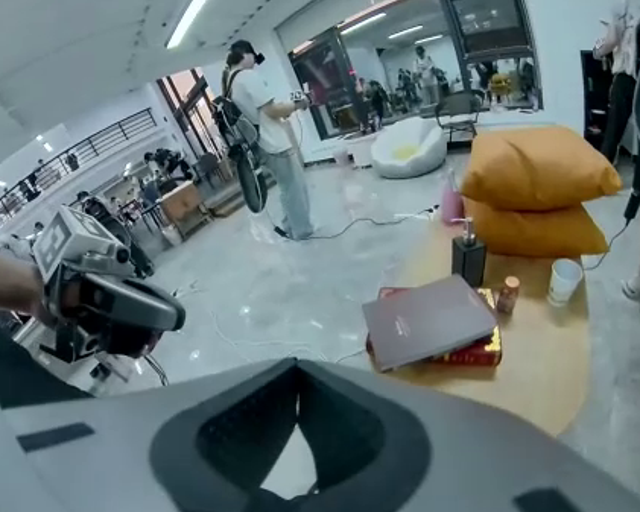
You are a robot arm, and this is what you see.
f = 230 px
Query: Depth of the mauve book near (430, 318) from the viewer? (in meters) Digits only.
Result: 0.44
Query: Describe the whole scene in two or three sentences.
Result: A wide-angle camera on a gripper looks over a light wooden table with two stacked orange cushions, a couple of books, a dark pump bottle, a pink bottle, a small brown bottle and a white cup. Behind it, a person in a cap, light T-shirt and jeans stands on a shiny grey floor near a white bean-bag-like seat and large windows. On the left, another handheld device is held near the camera, with a railing and more furniture in the background.
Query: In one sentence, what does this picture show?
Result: A gripper's-eye view of a bright indoor room shows a wooden table holding books, a pump bottle, a cup and orange cushions, with a person wearing a backpack standing beyond it.
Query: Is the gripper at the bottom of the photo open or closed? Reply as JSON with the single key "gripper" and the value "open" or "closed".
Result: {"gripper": "open"}
